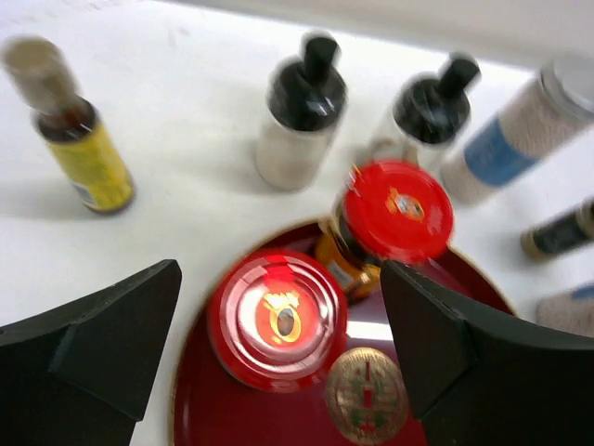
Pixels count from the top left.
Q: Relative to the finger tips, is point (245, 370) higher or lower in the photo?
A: lower
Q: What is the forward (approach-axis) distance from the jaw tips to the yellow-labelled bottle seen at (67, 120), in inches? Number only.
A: 4.0
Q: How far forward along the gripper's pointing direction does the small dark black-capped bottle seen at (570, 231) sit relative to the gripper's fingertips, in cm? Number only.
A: 12.6
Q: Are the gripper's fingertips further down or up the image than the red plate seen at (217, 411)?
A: up
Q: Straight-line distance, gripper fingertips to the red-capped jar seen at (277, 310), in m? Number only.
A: 0.030
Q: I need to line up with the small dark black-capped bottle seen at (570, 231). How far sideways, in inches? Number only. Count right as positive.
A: +10.4
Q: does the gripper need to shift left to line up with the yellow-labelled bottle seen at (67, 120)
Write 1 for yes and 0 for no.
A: 1
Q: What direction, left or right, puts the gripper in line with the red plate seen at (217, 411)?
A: left
